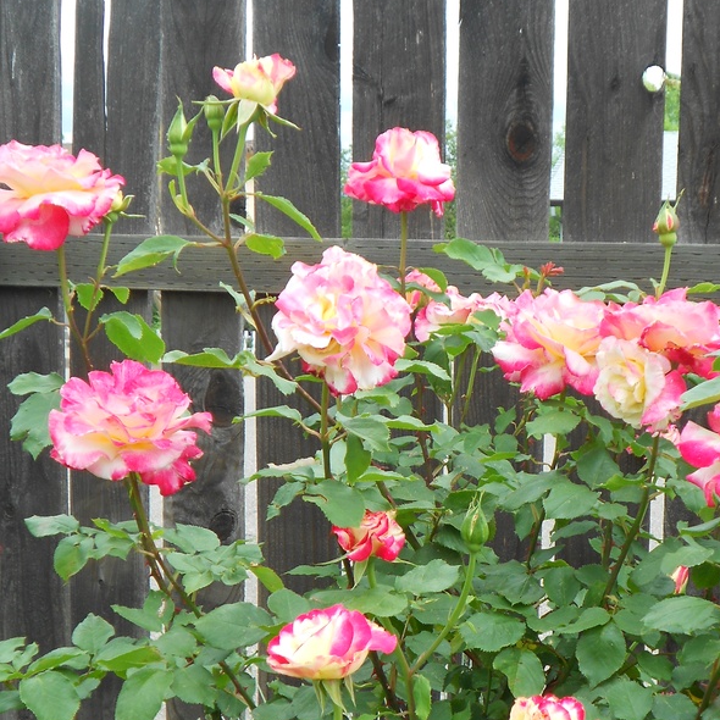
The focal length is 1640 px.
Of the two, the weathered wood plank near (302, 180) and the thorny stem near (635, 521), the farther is the weathered wood plank.
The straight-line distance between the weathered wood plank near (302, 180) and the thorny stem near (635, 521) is 3 ft.
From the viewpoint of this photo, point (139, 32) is 8 ft away.
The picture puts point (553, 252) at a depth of 7 ft.
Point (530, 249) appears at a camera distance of 7 ft.
